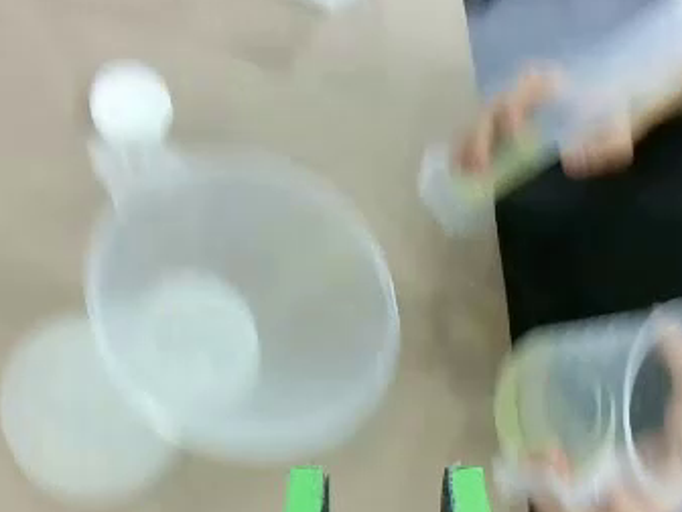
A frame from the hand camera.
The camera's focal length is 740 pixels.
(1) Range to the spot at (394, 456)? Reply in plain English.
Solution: I'd estimate 0.491 m.
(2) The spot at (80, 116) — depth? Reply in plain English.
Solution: About 0.451 m from the camera.
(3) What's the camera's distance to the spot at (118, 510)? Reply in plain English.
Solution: About 0.378 m from the camera.
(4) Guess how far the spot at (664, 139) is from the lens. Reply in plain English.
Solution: About 0.553 m.
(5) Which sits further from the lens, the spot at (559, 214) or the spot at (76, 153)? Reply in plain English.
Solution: I think the spot at (559, 214).
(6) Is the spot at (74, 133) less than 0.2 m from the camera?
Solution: No
